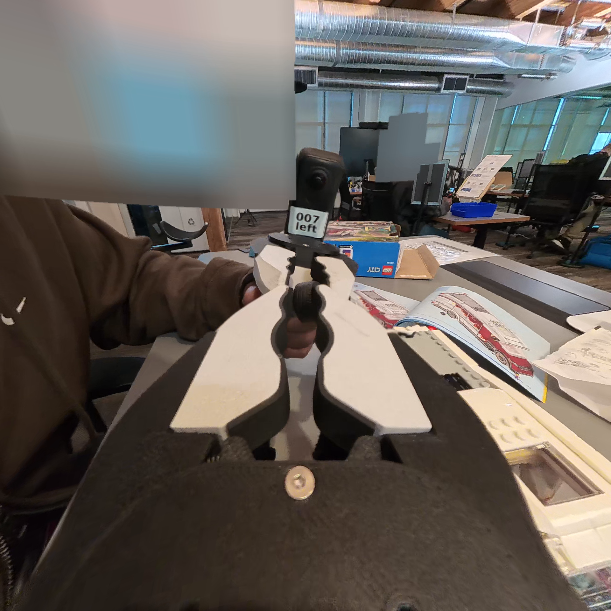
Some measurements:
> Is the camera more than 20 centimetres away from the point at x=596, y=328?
yes
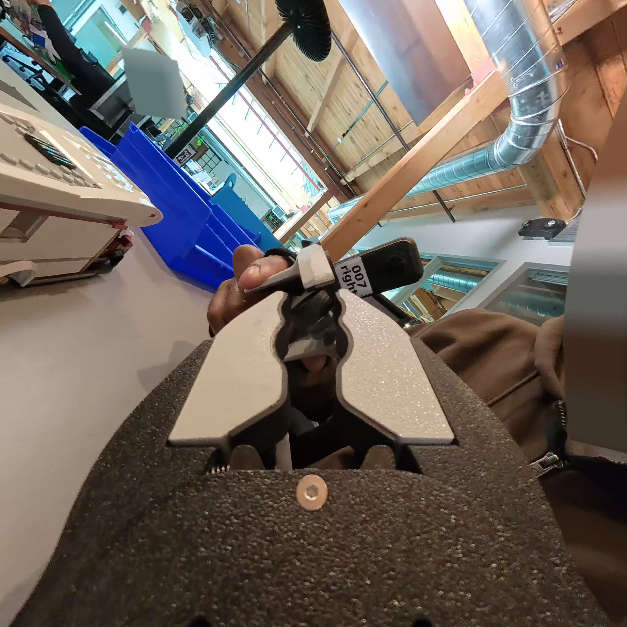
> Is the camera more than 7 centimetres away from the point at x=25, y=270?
yes
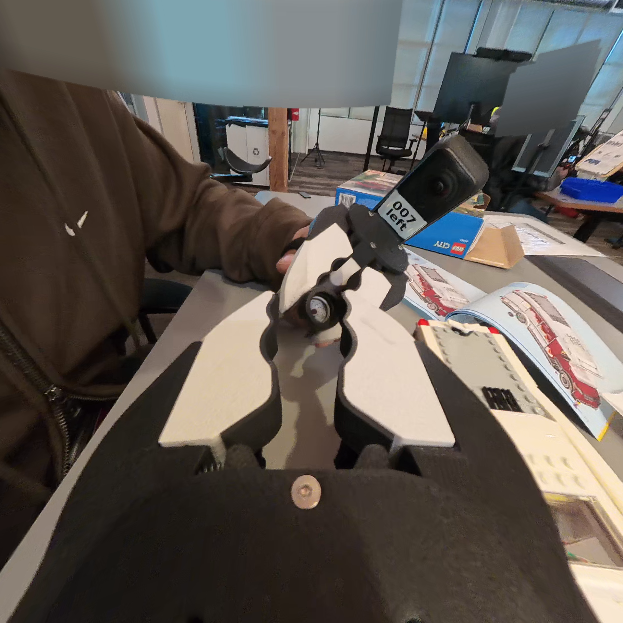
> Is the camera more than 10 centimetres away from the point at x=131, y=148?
yes
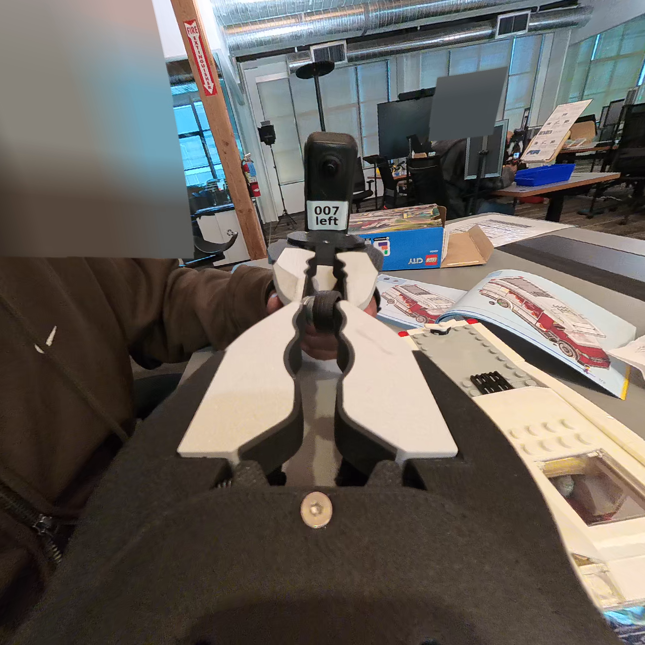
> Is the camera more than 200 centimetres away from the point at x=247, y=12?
yes
